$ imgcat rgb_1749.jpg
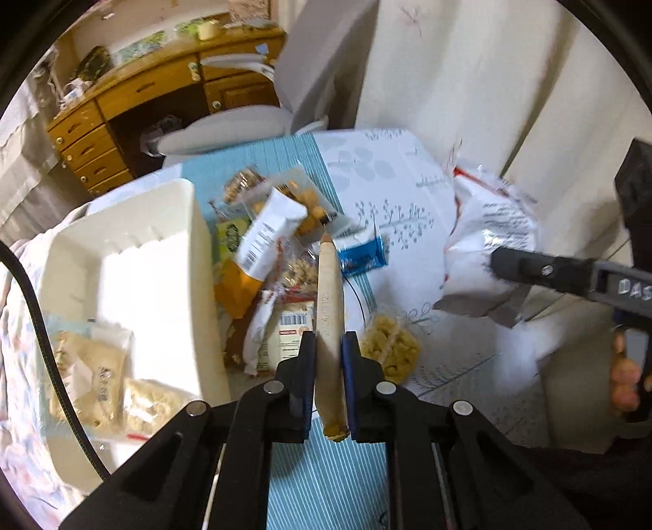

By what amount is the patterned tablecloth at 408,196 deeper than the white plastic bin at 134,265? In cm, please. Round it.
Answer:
8 cm more distance.
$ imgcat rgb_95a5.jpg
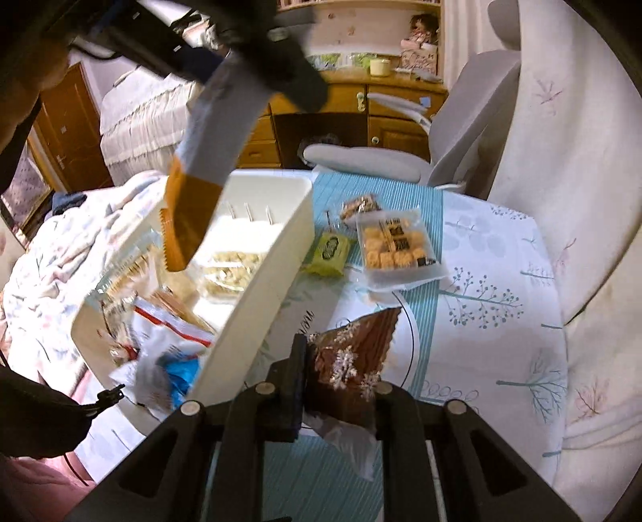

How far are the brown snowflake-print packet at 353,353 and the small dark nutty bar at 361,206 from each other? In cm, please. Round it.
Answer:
Around 27 cm.
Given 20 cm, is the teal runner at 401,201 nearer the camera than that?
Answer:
Nope
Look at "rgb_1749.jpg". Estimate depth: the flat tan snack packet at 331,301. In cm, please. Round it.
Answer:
Somewhere near 14 cm.
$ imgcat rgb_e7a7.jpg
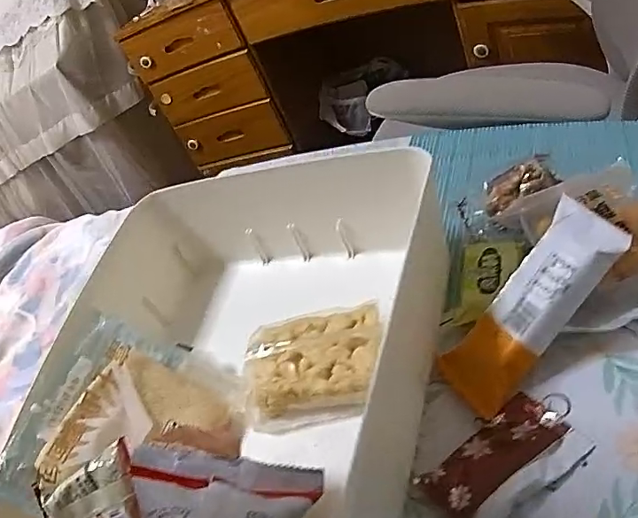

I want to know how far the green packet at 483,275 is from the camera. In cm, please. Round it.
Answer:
I'd say 33 cm.
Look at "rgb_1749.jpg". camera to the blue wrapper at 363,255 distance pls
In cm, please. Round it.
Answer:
About 27 cm from the camera.
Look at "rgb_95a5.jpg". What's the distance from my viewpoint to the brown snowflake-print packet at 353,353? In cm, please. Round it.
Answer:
Roughly 9 cm.
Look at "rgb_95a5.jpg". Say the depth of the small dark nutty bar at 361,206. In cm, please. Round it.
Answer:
Approximately 32 cm.
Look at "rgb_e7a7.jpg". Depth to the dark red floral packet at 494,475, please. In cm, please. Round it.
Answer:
Around 24 cm.
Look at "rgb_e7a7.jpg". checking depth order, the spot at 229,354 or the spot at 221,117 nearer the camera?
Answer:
That would be the spot at 229,354.
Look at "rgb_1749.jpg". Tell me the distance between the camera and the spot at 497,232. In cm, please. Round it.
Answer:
13 cm from the camera.
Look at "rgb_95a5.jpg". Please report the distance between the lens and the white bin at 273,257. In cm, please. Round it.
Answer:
I'd estimate 23 cm.
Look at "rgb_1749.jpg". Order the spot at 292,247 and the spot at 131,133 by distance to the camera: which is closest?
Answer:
It looks like the spot at 292,247 is nearer.
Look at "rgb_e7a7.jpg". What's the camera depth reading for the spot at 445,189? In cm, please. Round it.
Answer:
Close to 43 cm.
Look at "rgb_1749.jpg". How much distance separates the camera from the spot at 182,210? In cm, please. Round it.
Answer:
The camera is 25 cm from the spot at 182,210.
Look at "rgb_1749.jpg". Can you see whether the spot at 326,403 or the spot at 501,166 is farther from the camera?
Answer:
The spot at 501,166.
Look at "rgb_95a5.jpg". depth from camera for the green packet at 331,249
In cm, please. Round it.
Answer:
Estimated at 30 cm.
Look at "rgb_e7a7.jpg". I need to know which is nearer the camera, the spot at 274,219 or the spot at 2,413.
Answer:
The spot at 274,219 is nearer.
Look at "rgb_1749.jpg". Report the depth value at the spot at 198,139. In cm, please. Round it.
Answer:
Looks like 34 cm.
